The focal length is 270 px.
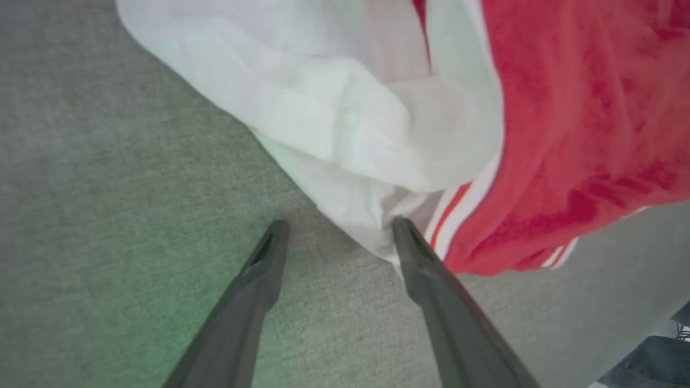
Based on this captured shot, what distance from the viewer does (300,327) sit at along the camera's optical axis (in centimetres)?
11.4

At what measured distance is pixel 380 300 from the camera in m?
0.12

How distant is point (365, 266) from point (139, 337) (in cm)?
9.3

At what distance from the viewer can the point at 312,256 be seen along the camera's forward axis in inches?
4.40

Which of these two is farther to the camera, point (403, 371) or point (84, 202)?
point (403, 371)

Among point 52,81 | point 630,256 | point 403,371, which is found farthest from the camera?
point 630,256

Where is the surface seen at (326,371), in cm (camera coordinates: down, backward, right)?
(8.4, -12.0, -0.8)

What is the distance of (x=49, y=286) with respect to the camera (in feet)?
0.29

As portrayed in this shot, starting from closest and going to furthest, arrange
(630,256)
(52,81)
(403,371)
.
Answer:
(52,81)
(403,371)
(630,256)

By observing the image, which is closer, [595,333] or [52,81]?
[52,81]

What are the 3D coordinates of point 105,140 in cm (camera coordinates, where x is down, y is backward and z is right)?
(-1.7, -9.1, -8.4)

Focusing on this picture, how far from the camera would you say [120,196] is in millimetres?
93

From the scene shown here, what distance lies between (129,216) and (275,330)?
0.07 metres

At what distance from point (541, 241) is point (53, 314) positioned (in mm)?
213

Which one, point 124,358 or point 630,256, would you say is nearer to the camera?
point 124,358

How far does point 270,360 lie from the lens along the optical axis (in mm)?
112

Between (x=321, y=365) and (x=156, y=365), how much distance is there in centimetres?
6.6

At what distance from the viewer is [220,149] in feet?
0.33

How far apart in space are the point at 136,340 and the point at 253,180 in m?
0.07

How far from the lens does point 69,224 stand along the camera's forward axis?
9.0 centimetres

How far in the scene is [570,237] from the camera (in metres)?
0.14

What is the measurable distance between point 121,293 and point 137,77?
0.08m

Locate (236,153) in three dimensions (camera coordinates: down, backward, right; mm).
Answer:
(-14, -102, -41)
